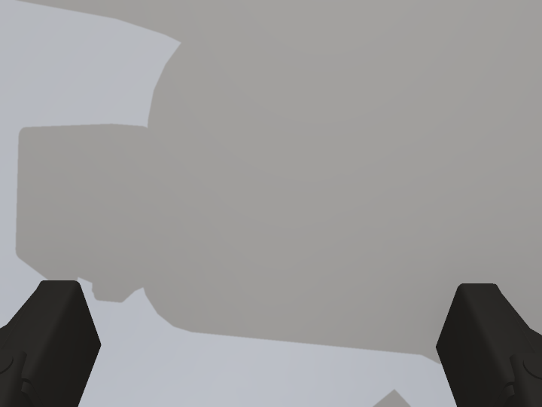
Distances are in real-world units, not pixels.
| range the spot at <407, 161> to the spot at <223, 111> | 4.7cm |
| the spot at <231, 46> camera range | 10.7cm |
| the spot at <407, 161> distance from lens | 10.6cm |
